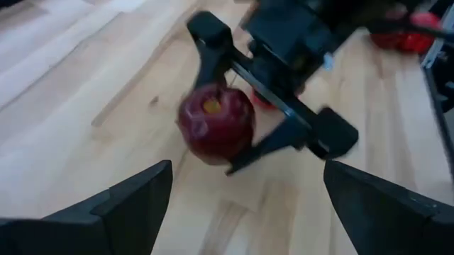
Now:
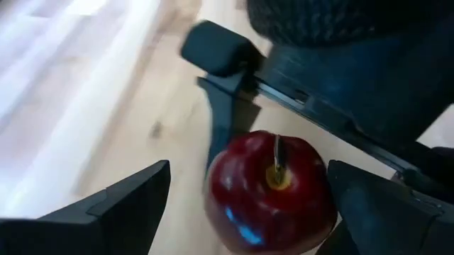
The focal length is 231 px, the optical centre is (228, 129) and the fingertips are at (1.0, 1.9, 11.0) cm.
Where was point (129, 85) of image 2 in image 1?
[143, 68]
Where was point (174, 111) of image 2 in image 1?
[169, 92]
